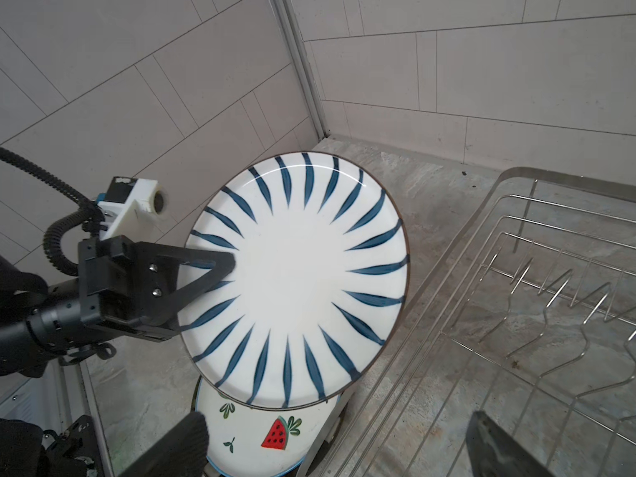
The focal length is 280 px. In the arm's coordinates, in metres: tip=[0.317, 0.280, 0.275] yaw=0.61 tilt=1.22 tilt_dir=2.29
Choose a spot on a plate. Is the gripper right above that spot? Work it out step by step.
Plate: pixel (294, 280)
Spot straight below the gripper: below the image
Gap right in the image ≈ -0.048 m
Gap up in the image ≈ 0.125 m
Image right, in the arm's axes = (cos(yaw), sin(yaw)) = (cos(0.61), sin(0.61)) = (0.820, 0.573)
Image up, in the arm's axes = (-sin(yaw), cos(yaw)) = (-0.573, 0.820)
Move = gap right × image right + gap up × image up = -0.048 × (0.820, 0.573) + 0.125 × (-0.573, 0.820) = (-0.111, 0.075) m
Goal = tip + move = (0.317, 0.280) + (-0.111, 0.075) = (0.206, 0.355) m
Distance to move = √((-0.111)² + 0.075²) = 0.134 m
Lined up (within 0.02 m)? 0.134 ≥ 0.02, so no
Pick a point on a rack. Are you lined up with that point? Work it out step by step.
Rack: pixel (551, 302)
Spot straight below the gripper: below the image
Gap right in the image ≈ 0.212 m
Gap up in the image ≈ 0.173 m
Image right, in the arm's axes = (cos(yaw), sin(yaw)) = (cos(0.61), sin(0.61)) = (0.820, 0.573)
Image up, in the arm's axes = (-sin(yaw), cos(yaw)) = (-0.573, 0.820)
Move = gap right × image right + gap up × image up = 0.212 × (0.820, 0.573) + 0.173 × (-0.573, 0.820) = (0.075, 0.263) m
Goal = tip + move = (0.317, 0.280) + (0.075, 0.263) = (0.392, 0.543) m
Distance to move = √(0.075² + 0.263²) = 0.273 m
Lined up (within 0.02 m)? 0.273 ≥ 0.02, so no
